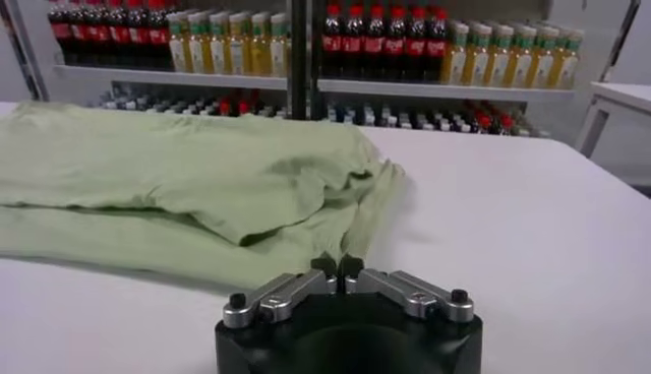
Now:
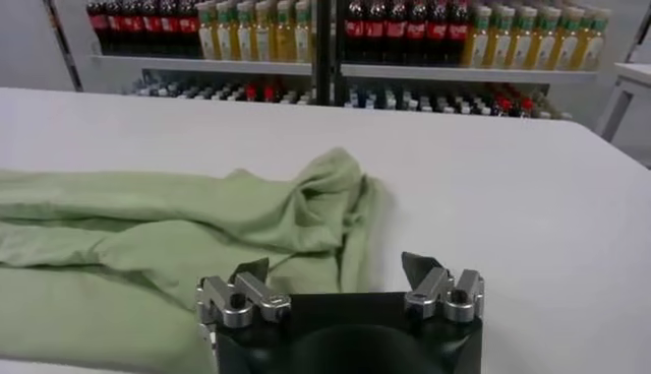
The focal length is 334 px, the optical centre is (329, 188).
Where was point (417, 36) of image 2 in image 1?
[395, 51]
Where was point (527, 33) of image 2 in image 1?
[504, 51]
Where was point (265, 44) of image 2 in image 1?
[240, 57]
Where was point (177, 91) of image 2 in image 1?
[147, 105]
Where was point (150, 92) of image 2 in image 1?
[117, 106]
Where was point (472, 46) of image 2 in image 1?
[450, 63]
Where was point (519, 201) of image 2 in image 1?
[502, 231]
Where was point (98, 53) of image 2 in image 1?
[61, 63]
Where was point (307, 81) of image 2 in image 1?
[283, 97]
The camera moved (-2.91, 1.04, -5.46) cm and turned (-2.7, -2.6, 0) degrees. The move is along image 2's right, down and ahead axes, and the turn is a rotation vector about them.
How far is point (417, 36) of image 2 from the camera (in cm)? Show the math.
Same point in image 1: (395, 51)
Lens distortion: small
Corrected for the turn = (395, 51) rotated by (2.7, 2.6, 0) degrees = (412, 31)
Shift in x = 412 - 417 = -5 px, too small to triangulate
Depth ≈ 115.7 cm
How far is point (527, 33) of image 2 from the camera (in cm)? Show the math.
Same point in image 1: (504, 51)
Lens distortion: small
Corrected for the turn = (504, 51) rotated by (2.7, 2.6, 0) degrees = (528, 28)
Shift in y = 28 - 33 = -5 px, too small to triangulate
Depth ≈ 110.5 cm
